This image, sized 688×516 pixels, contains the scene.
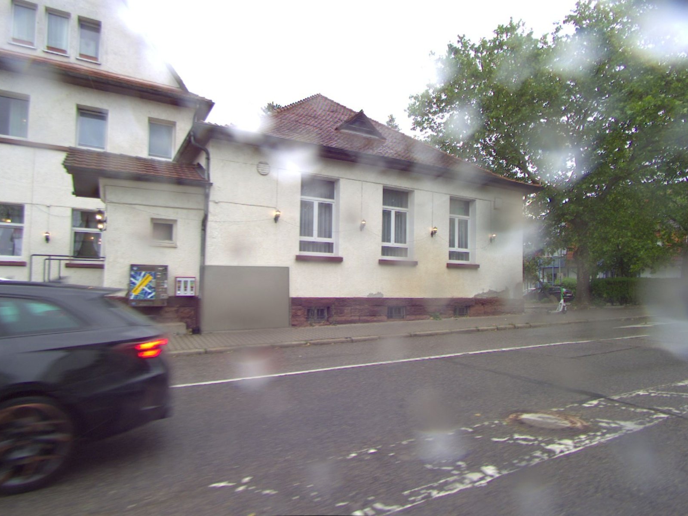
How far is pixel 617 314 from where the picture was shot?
16.7m

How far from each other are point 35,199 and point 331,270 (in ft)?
32.9

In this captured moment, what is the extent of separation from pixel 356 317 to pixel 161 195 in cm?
683

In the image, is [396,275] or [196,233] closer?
[196,233]

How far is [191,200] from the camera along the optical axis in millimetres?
11545

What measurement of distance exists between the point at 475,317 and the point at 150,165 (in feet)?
37.4

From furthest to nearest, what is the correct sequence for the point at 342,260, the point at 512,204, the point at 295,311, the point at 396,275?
the point at 512,204 > the point at 396,275 > the point at 342,260 > the point at 295,311

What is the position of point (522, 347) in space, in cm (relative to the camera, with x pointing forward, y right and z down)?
(888, 366, 177)

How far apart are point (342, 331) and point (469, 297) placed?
6.84 metres

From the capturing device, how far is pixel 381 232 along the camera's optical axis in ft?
48.8

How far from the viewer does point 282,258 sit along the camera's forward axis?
1253 cm

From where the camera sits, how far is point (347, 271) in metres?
13.6

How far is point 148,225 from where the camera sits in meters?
11.1

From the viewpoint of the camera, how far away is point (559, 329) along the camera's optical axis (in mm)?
12283

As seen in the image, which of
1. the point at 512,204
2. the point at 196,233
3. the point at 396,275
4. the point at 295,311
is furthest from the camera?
the point at 512,204

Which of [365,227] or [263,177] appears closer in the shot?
[263,177]

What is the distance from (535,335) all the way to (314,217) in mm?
7008

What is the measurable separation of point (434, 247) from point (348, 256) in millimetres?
3662

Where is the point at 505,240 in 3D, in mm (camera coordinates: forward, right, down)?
(17479, 6499, -679)

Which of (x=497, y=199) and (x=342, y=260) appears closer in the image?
(x=342, y=260)

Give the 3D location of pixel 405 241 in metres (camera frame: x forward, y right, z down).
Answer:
(15.22, 2.17, -0.55)

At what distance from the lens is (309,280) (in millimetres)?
12959

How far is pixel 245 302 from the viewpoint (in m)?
11.3
